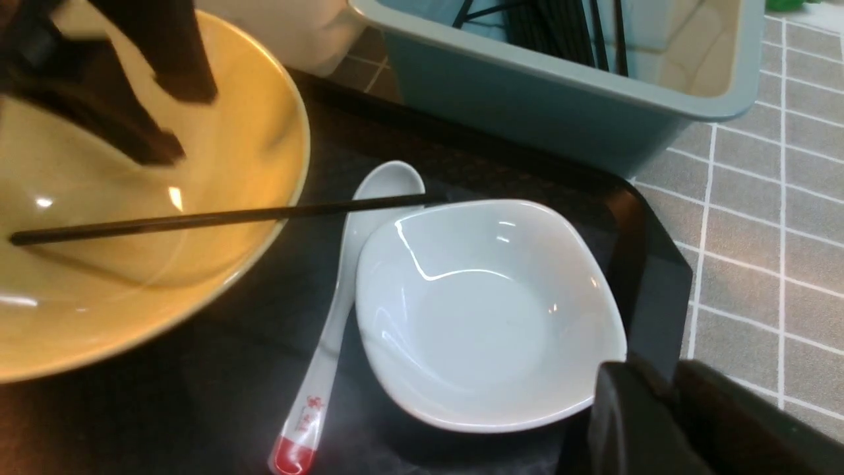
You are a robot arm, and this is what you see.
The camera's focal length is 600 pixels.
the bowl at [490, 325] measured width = 13 cm
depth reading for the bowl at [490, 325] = 32 cm
